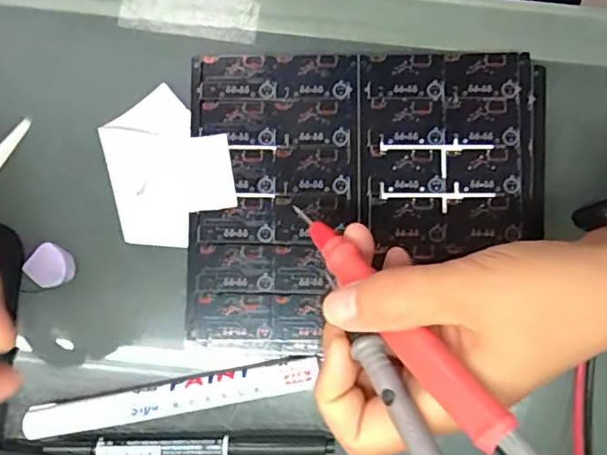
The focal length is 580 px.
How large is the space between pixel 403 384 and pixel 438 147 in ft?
0.42

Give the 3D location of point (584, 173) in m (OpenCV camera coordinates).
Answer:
(0.149, -0.029, 0.303)

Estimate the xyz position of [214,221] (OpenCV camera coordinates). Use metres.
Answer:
(-0.044, -0.003, 0.290)

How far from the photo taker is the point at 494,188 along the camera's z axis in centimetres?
28.4

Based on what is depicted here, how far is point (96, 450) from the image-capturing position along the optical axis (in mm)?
287

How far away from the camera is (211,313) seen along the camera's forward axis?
0.29 m

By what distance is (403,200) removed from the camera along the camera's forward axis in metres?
0.29

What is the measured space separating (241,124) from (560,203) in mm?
171

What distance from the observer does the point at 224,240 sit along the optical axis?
290 mm

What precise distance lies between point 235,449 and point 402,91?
0.19m

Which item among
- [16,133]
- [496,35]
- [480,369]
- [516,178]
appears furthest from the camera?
[496,35]

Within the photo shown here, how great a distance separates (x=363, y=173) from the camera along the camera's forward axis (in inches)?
11.36

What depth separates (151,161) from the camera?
0.951 feet

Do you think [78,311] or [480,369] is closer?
[480,369]

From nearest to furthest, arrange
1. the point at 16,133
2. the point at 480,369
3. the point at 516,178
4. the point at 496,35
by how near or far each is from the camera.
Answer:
the point at 480,369 → the point at 16,133 → the point at 516,178 → the point at 496,35

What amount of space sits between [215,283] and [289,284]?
3.6 cm

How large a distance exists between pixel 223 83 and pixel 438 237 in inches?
5.22

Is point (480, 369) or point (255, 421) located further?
point (255, 421)

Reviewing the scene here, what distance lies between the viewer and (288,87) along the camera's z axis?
29.2cm

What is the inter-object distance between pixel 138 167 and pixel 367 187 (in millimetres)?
114

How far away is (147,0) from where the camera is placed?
31.3 centimetres

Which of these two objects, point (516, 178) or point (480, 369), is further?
point (516, 178)

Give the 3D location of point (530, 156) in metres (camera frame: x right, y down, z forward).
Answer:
(0.112, -0.035, 0.284)
